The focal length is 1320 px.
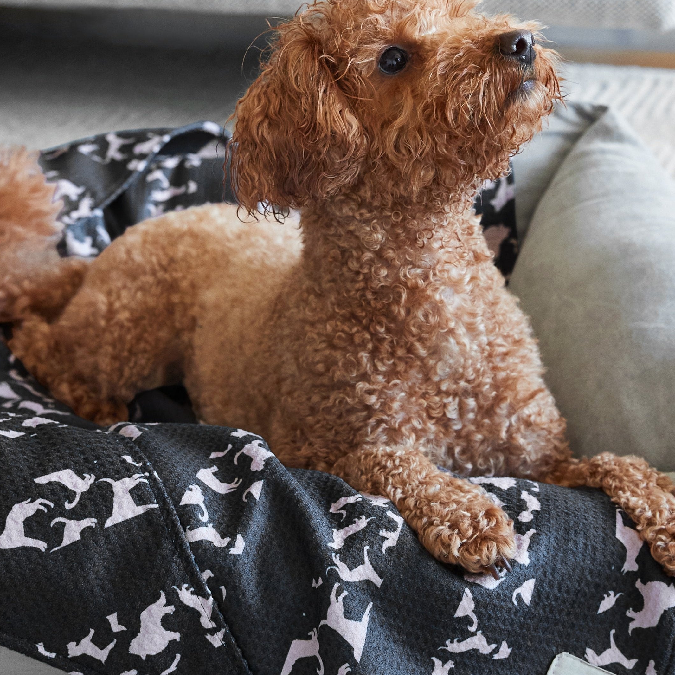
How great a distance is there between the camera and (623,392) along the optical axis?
1179mm

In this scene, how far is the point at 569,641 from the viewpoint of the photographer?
98 cm

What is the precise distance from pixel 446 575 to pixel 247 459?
18 cm

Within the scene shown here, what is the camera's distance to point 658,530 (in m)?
0.98

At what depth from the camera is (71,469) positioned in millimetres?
1010

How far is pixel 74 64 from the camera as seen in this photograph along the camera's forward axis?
2631 mm

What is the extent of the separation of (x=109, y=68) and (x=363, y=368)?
1692 millimetres

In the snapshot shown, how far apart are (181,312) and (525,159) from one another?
1.71 ft

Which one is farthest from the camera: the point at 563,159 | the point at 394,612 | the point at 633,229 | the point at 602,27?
the point at 602,27

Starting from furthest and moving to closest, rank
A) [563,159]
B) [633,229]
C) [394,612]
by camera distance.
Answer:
[563,159] → [633,229] → [394,612]

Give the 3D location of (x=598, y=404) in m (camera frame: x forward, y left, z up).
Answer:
(1.21, -0.24, -0.06)

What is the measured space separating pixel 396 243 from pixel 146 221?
0.49 metres

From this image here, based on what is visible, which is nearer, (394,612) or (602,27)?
(394,612)

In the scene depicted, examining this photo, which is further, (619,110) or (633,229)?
(619,110)

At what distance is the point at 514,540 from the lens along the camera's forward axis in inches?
38.3

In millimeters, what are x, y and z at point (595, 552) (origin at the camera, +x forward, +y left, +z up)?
(982, -192, -159)

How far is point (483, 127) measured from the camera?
96 cm

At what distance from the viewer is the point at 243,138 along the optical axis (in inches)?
39.5

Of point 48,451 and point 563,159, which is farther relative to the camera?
point 563,159

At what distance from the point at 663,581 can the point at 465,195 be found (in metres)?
0.33

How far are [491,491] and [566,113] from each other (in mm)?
795

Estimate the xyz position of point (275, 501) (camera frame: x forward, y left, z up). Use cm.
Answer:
(100, 5, -12)

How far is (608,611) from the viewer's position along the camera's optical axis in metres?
0.98
